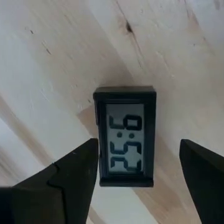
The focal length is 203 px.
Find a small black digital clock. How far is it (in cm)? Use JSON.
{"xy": [125, 137], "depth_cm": 11.5}
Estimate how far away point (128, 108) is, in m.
0.108
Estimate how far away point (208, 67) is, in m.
0.111
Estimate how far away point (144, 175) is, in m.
0.122
